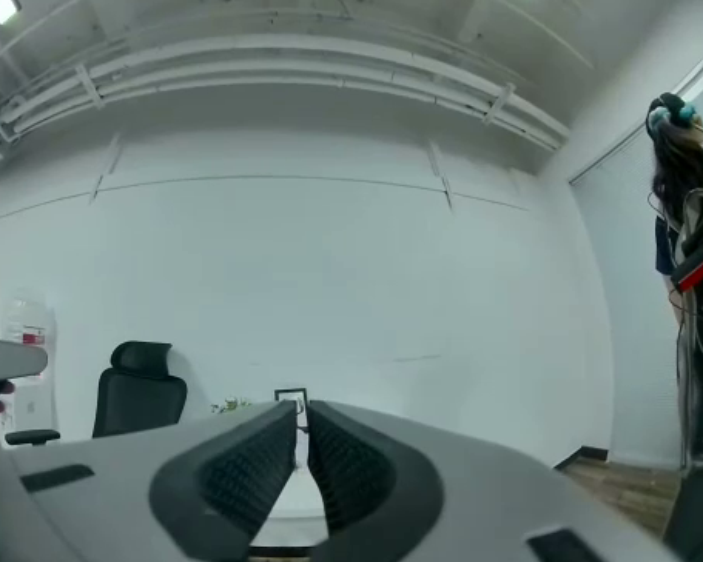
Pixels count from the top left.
The camera is separated from the surface at (421, 307) by 1.29 meters.
Comparing the surface at (423, 354) and the surface at (363, 145), the smaller distance from the camera belongs to the surface at (423, 354).
Looking through the camera, the surface at (139, 196) is about 1.04 meters away.
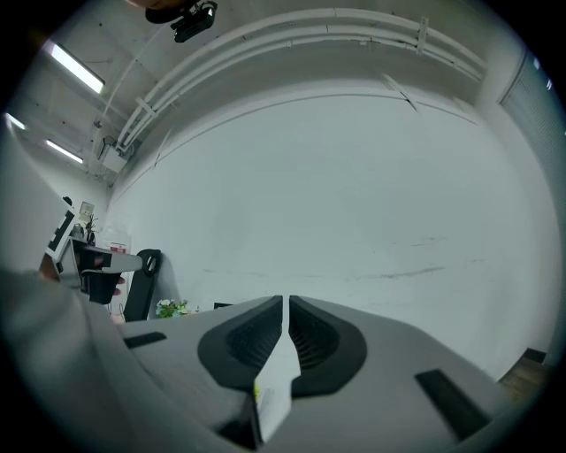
The camera is separated from the surface at (315, 289) by 0.42 meters.
Comparing the surface at (212, 255) and the surface at (302, 111), the smaller distance from the camera belongs to the surface at (212, 255).
Looking through the camera, the surface at (260, 223) is about 0.54 meters away.
